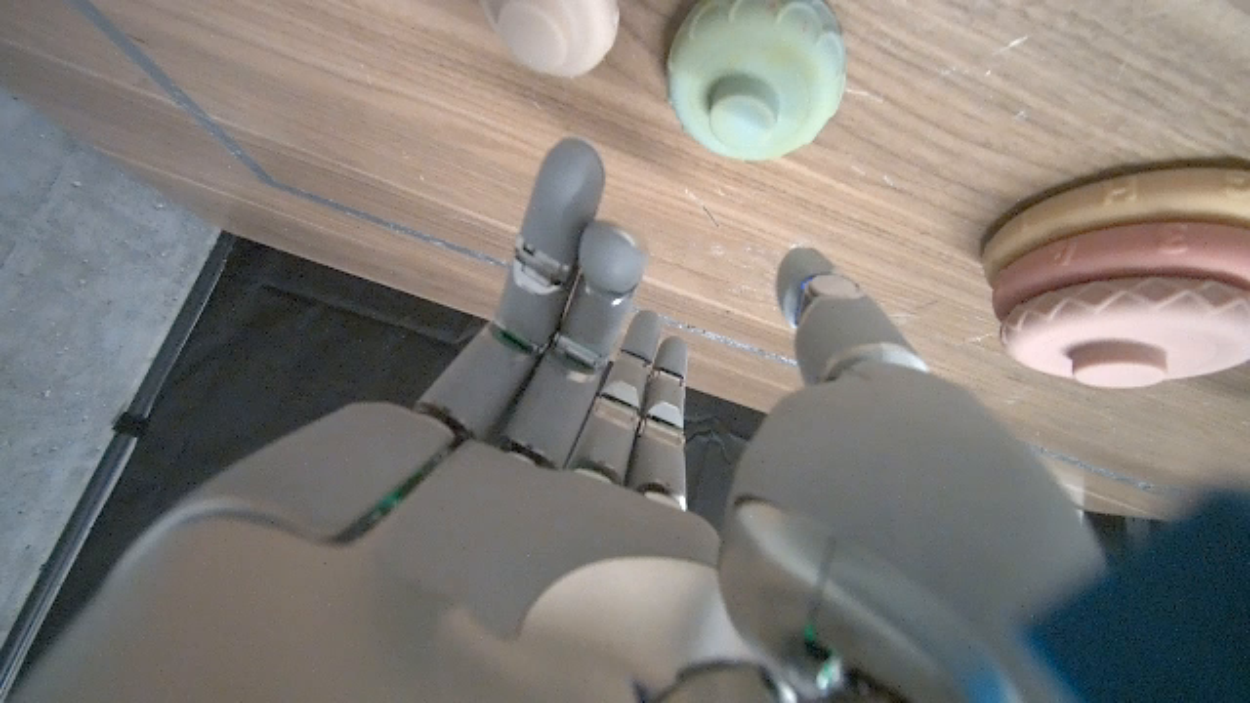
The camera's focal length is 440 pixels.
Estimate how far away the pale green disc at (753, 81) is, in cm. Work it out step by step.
Physical size ~ 6.1 cm
Endpoints: (668, 81), (844, 81)
Size in the image = 844 - 668 = 176 px
Depth = focal length * physical size / size in the image = 440 * 6.1 / 176 = 15.2 cm
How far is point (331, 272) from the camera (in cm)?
64.2
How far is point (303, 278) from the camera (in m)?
0.638
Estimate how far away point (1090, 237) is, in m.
0.168
